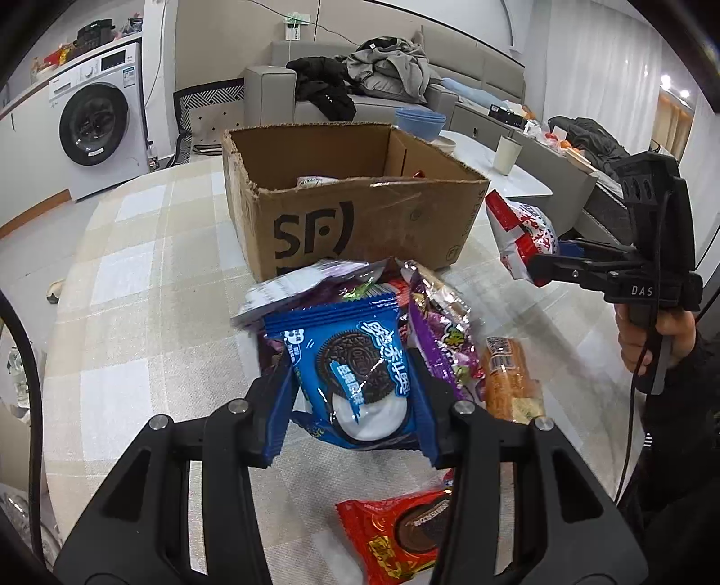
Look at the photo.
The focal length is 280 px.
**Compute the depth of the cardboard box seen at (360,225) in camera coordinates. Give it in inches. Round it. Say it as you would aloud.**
nine inches

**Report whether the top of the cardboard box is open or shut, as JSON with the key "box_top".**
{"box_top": "open"}

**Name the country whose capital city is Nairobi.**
Kenya

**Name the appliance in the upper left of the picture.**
It is a white front-loading washing machine.

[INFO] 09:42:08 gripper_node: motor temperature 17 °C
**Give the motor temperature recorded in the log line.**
17 °C

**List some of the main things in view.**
Snack packets, box, grippers, table, sofa, washing machine

